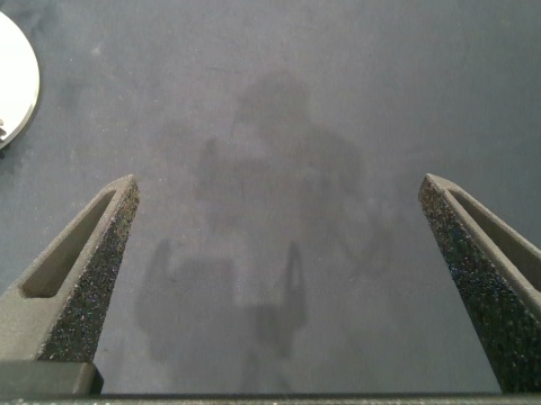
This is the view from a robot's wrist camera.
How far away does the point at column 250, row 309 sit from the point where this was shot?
28.2 cm
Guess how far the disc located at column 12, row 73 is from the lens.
26.4 cm
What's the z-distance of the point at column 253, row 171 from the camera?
29.8 cm
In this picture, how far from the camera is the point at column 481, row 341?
9.6 cm
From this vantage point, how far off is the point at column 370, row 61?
33.2 cm
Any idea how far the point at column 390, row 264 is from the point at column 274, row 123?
15.2 cm
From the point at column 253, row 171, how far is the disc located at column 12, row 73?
19.9 cm
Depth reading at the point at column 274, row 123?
30.7 cm
